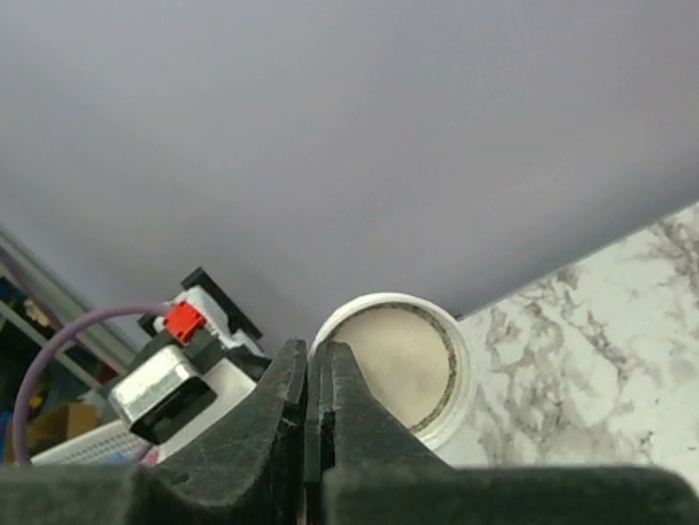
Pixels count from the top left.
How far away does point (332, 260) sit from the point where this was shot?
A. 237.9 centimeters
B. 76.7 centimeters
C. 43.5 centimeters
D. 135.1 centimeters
B
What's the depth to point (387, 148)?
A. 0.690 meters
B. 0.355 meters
A
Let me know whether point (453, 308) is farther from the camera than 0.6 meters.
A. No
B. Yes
B
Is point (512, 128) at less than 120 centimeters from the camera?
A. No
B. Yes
B
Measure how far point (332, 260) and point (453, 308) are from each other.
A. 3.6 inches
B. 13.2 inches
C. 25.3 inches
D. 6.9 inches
D
